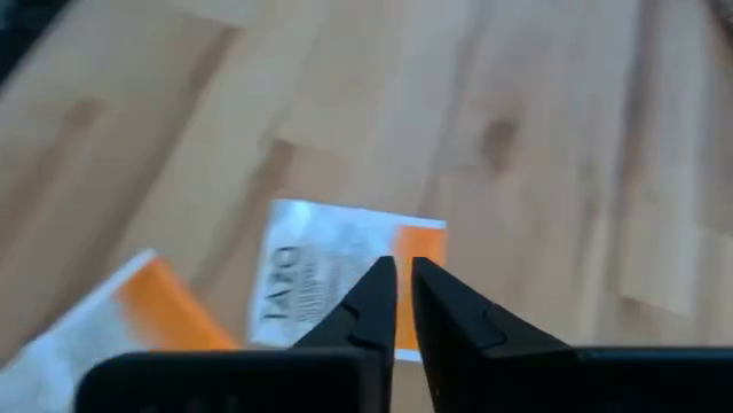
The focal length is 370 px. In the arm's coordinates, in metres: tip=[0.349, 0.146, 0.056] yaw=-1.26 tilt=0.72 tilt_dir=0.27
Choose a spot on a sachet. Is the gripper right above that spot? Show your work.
Sachet: at (333, 281)
Going straight down, the gripper lands at: (391, 298)
Offset right in the picture ~ -0.025 m
Offset up in the picture ~ 0.006 m
Picture right, in the arm's axes = (cos(yaw), sin(yaw)) = (cos(-1.26), sin(-1.26)) = (0.306, -0.952)
Picture up, in the arm's axes = (-sin(yaw), cos(yaw)) = (0.952, 0.306)
Move = offset right * picture right + offset up * picture up = -0.025 * (0.306, -0.952) + 0.006 * (0.952, 0.306) = (-0.002, 0.026) m
Goal = tip + move = (0.349, 0.146) + (-0.002, 0.026) = (0.347, 0.172) m
Distance to move = sqrt((-0.002)**2 + 0.026**2) = 0.026 m
Lined up (within 0.02 m)? 0.026 >= 0.02, so no
